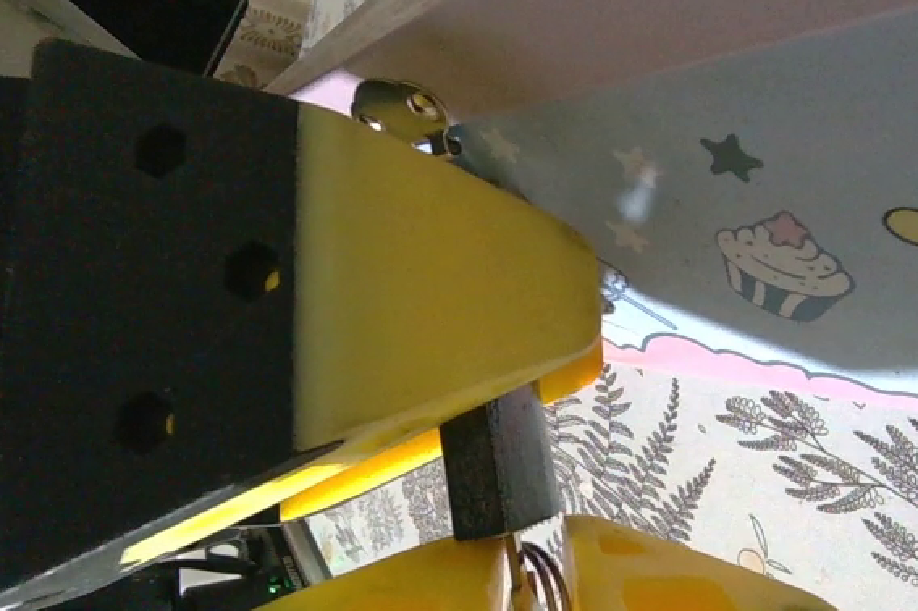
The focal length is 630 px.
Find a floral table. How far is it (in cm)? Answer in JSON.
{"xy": [841, 485], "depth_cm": 16.5}
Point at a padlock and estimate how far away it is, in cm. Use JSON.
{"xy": [501, 477], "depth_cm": 8.0}
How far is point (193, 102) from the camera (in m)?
0.07
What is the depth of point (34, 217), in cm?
6.6
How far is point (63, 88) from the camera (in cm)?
6.7
